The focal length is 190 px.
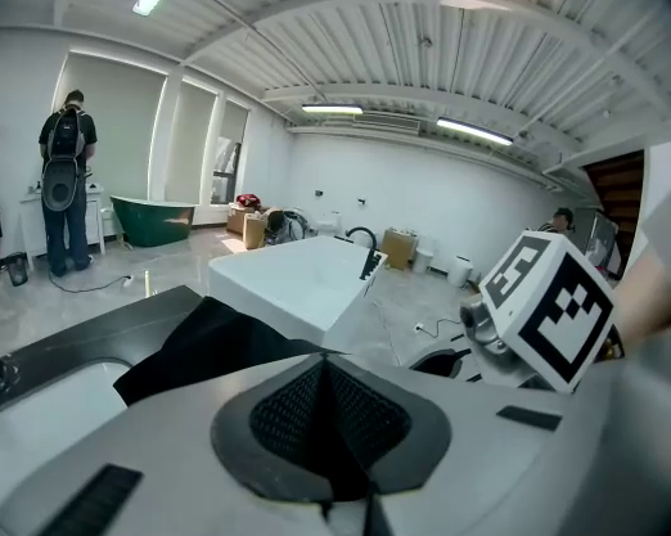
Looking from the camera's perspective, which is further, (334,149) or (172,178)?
(334,149)

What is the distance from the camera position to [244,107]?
3.051 meters

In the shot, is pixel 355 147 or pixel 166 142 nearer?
pixel 166 142

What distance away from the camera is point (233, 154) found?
11.676 feet

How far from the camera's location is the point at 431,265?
420.7cm

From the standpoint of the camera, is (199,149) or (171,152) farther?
(199,149)

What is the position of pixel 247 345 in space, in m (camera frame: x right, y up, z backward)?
(-0.107, -0.096, -0.216)

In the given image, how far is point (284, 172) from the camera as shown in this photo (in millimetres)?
4802

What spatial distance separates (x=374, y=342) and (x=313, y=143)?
487.9cm

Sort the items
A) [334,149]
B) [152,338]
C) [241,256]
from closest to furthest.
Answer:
[152,338]
[241,256]
[334,149]

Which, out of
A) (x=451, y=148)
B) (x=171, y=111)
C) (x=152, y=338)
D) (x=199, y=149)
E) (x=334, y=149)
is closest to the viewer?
(x=152, y=338)

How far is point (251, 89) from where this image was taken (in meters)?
2.680

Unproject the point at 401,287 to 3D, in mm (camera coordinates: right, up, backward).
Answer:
(1032, -303, -2945)

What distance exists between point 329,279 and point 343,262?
38.8cm

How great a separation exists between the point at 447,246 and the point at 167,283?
15.907 feet

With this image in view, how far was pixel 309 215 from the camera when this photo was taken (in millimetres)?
5005

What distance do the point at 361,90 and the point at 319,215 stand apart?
301.8cm

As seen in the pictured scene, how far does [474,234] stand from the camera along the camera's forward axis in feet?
12.091

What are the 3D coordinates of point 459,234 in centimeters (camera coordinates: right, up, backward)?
(270.5, 70.8, -381.2)

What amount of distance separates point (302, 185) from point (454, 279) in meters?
4.284

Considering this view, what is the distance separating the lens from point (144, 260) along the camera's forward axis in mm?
1707

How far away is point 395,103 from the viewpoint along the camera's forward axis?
9.049 ft

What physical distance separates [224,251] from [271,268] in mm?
2017
